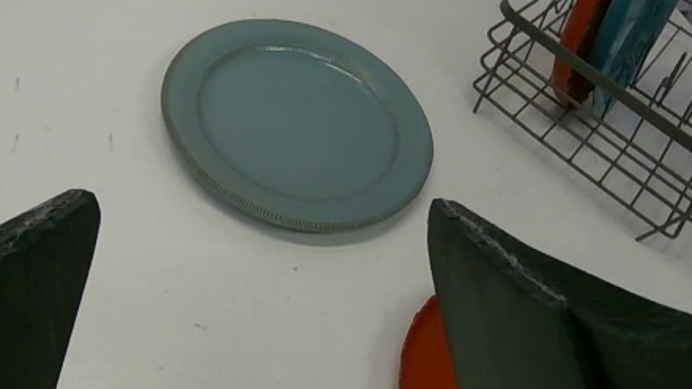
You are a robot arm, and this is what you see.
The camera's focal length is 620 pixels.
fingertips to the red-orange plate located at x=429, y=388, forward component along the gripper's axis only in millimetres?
43mm.
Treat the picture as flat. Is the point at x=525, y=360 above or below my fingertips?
Below.
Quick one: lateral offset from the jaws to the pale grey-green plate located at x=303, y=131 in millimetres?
19mm to the right.
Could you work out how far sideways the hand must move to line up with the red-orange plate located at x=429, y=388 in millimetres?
96mm to the right.
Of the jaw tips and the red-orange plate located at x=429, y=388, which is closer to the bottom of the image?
The red-orange plate located at x=429, y=388.
